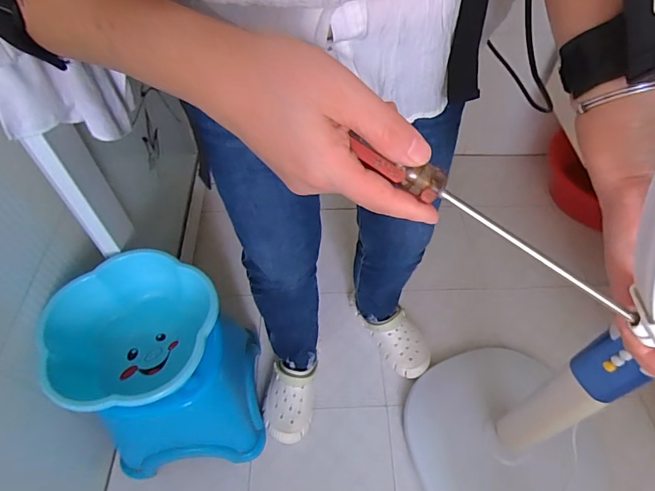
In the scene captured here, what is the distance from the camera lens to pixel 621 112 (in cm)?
27.1

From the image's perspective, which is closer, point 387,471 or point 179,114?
point 387,471

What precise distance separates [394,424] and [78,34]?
925 mm

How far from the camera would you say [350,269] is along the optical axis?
1.17 m

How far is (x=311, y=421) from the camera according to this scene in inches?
36.24

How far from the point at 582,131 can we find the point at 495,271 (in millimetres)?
899

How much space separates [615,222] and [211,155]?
0.40 metres

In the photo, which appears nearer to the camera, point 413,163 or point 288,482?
point 413,163

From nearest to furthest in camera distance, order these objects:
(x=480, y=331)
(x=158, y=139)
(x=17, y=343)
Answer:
(x=17, y=343), (x=158, y=139), (x=480, y=331)

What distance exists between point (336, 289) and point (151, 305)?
488mm

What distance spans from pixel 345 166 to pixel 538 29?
50.66 inches

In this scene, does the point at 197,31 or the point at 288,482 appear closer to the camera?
the point at 197,31

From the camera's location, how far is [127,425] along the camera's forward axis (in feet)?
2.31

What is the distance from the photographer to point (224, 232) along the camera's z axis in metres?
1.23

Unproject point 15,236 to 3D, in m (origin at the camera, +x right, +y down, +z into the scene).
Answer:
(-0.448, -0.013, 0.615)

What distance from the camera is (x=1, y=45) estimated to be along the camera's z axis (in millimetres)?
284

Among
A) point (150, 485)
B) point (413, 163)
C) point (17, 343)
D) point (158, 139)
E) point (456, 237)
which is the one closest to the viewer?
point (413, 163)

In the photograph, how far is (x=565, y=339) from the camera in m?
0.97

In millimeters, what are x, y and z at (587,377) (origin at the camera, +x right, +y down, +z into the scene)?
(353, 180, 566)

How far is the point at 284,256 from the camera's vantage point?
0.62 metres

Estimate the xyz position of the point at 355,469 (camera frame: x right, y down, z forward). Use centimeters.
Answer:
(6.0, 47.7, 89.6)

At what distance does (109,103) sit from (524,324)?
0.99 m

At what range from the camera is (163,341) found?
0.75 metres
